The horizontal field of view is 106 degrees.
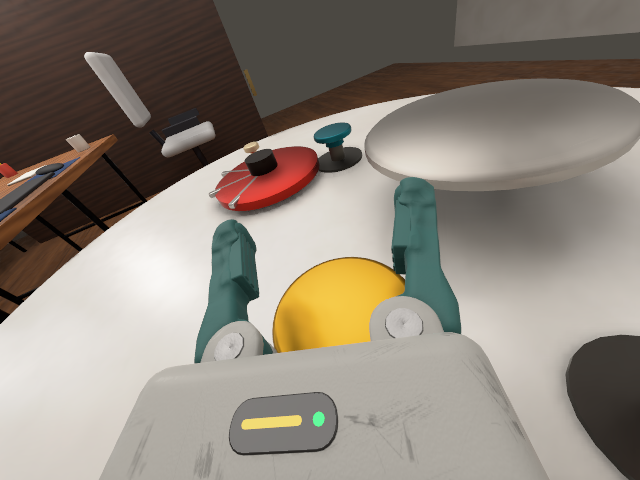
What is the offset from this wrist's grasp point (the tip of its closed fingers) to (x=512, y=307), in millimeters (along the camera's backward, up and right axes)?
(-77, -67, 159)

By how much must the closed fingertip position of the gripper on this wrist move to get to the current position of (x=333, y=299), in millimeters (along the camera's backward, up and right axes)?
(-5, -43, 8)

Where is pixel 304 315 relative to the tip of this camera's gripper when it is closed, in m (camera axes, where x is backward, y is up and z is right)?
(-0.003, -0.051, -0.008)

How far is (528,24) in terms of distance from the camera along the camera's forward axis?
3.28 metres

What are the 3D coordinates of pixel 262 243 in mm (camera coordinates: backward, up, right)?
(-356, -5, -84)

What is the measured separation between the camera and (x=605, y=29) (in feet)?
8.89

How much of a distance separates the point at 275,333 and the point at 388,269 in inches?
2.69

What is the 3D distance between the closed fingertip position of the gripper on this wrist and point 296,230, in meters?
0.24

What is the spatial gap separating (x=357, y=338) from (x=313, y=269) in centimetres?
5.1

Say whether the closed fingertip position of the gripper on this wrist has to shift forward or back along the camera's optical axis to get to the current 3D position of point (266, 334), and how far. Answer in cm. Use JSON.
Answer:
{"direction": "forward", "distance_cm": 12.1}

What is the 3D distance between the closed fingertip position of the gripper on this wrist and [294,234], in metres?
0.23

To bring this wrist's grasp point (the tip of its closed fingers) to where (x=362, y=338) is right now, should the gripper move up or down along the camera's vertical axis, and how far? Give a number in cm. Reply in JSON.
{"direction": "down", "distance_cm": 5.6}

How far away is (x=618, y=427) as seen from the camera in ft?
0.44

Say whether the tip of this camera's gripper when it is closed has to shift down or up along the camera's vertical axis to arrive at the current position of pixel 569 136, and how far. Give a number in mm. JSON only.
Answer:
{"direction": "up", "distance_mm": 73}

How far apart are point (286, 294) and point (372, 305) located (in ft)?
0.16

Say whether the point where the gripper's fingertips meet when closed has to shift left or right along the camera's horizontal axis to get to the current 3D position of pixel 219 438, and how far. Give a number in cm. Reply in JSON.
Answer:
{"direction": "left", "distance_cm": 1.7}

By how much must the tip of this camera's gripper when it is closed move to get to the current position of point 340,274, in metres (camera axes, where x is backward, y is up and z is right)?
(-0.016, -0.031, 0.012)

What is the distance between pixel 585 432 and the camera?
0.14 meters

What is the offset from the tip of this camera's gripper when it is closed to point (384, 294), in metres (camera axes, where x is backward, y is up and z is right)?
(0.001, -0.039, 0.033)

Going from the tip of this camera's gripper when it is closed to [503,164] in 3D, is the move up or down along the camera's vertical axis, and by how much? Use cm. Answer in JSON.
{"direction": "up", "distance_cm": 4.9}
